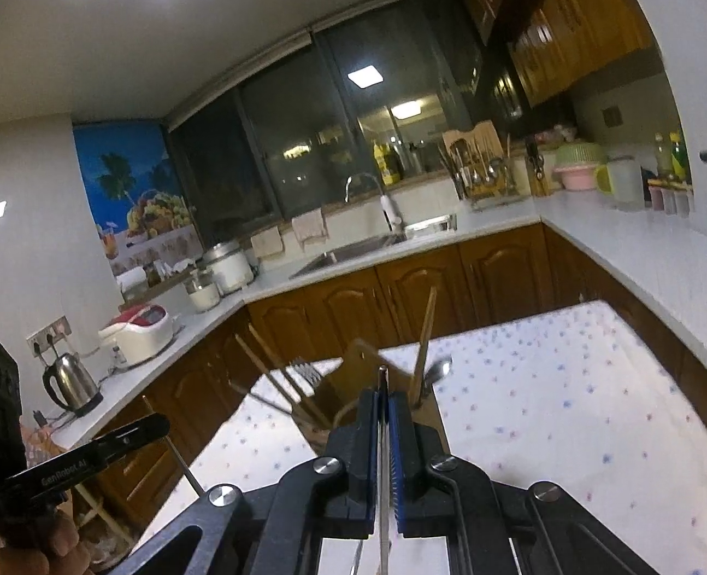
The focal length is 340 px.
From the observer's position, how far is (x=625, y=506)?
18.2cm

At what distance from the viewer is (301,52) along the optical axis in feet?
5.868

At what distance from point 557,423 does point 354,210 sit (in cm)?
167.6

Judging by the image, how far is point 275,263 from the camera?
2.120 metres

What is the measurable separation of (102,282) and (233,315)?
764 mm

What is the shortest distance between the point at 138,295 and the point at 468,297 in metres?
1.684

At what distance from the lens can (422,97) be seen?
1.711 metres

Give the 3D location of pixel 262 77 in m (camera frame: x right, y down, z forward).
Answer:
(-0.638, -1.425, 1.914)

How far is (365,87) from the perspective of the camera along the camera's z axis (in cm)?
178.2

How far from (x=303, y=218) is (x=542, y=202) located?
1308 millimetres

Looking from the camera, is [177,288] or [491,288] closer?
[491,288]

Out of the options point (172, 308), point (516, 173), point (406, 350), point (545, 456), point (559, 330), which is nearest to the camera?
point (545, 456)

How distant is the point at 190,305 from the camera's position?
1929 mm

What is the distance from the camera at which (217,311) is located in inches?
63.15

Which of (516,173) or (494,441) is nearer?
(494,441)

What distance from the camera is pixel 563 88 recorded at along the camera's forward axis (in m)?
0.968

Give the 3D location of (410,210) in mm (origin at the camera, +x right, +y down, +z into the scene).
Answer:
(302, -417, 1767)

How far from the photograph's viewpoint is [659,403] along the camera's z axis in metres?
0.255

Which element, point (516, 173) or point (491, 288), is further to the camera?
point (516, 173)

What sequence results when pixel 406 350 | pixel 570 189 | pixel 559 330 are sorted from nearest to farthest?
1. pixel 559 330
2. pixel 406 350
3. pixel 570 189

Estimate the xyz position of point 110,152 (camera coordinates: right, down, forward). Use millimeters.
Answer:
(-1597, -902, 1650)

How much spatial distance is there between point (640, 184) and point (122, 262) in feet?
8.019

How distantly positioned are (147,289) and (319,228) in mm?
1079
